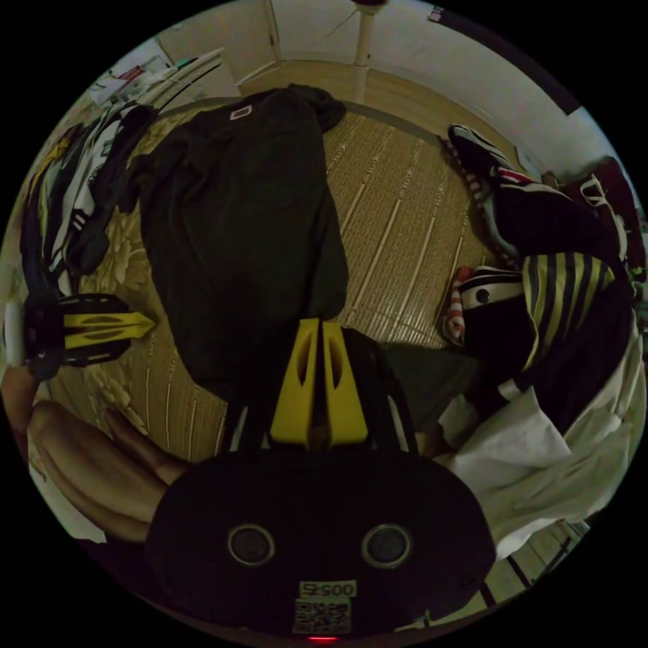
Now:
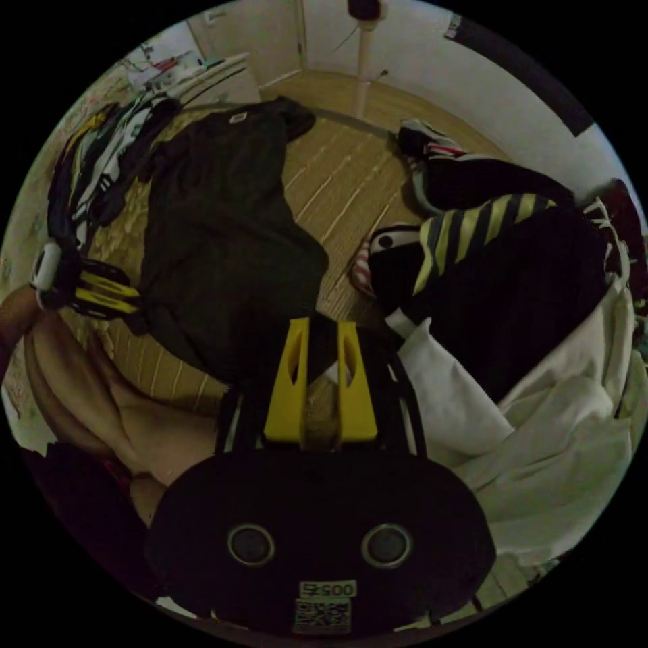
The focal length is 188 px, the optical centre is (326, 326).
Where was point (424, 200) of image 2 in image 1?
[496, 233]
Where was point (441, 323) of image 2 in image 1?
[541, 391]
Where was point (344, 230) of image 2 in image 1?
[428, 273]
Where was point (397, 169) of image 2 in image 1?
[457, 188]
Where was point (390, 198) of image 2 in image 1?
[460, 226]
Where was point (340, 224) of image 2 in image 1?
[423, 265]
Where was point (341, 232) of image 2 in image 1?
[425, 276]
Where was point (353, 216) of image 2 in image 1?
[433, 253]
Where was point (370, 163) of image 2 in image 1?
[432, 180]
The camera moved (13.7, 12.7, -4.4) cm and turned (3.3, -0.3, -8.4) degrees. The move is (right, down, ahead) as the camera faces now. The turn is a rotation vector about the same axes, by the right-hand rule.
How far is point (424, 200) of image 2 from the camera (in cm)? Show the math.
Same point in image 1: (496, 233)
Lens distortion: too large to triangulate
Estimated depth ~ 27.5 cm
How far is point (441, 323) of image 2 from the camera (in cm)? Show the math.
Same point in image 1: (541, 391)
Lens distortion: too large to triangulate
Estimated depth ~ 16.3 cm
